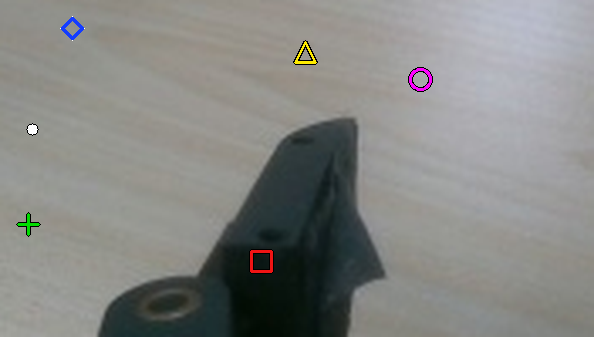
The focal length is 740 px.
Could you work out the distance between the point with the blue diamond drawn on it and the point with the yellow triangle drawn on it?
I get 7.3 cm.
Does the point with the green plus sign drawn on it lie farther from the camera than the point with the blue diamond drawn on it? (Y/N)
N
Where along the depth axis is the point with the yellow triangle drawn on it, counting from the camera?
Estimated at 22.4 cm.
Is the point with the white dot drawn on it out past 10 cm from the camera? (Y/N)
Y
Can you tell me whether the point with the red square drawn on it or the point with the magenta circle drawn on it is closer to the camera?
The point with the red square drawn on it, by the look of it.
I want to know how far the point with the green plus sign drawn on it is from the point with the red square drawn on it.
My estimate is 12.1 cm.
